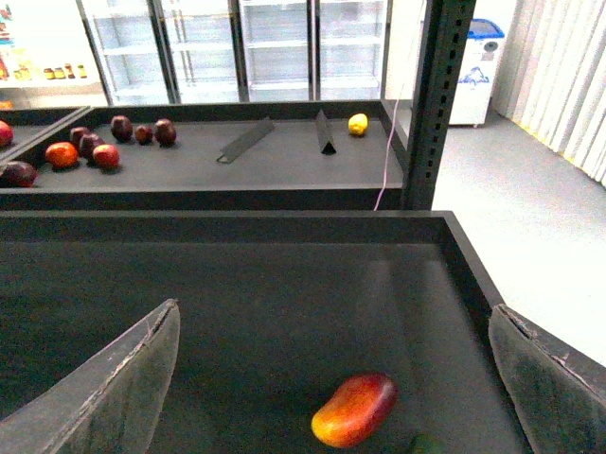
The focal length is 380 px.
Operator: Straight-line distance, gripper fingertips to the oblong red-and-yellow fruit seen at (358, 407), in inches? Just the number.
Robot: 16.2
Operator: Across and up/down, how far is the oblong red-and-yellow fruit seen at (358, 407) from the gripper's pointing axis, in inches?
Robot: 2.3 right, then 13.6 down
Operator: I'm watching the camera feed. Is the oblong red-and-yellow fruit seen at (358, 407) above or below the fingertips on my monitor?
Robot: below
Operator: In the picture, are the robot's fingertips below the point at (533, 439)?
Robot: no
